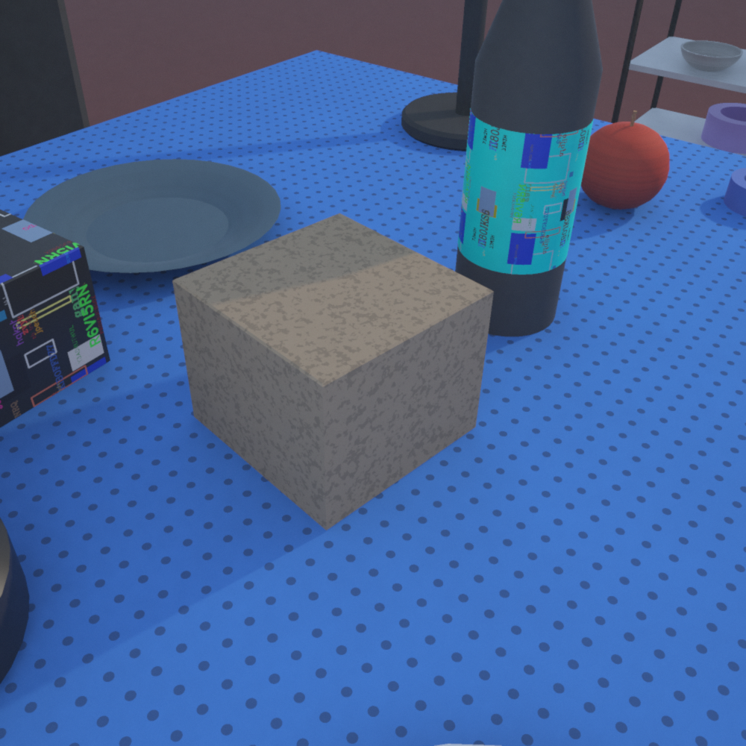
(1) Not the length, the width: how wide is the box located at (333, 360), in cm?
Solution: 13.1 cm.
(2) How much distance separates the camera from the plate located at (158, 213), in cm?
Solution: 53.6 cm.
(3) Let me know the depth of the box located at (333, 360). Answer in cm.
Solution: 28.6 cm.
